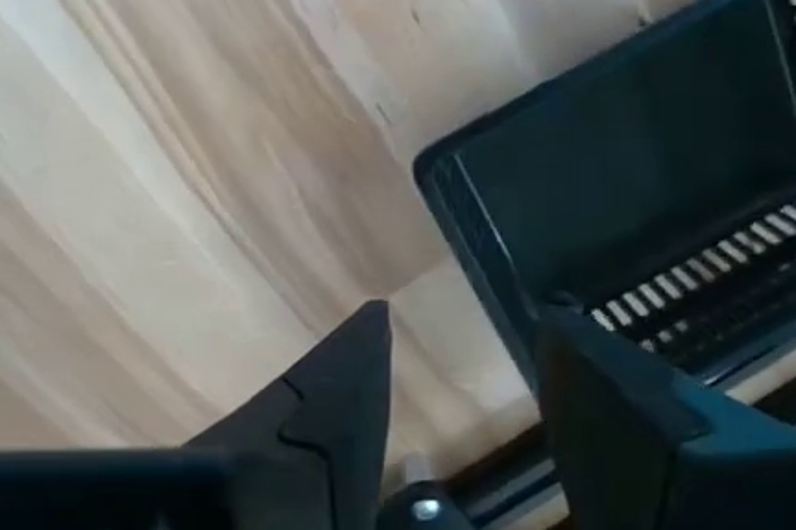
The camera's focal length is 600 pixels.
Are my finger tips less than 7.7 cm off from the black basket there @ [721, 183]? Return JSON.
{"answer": false}

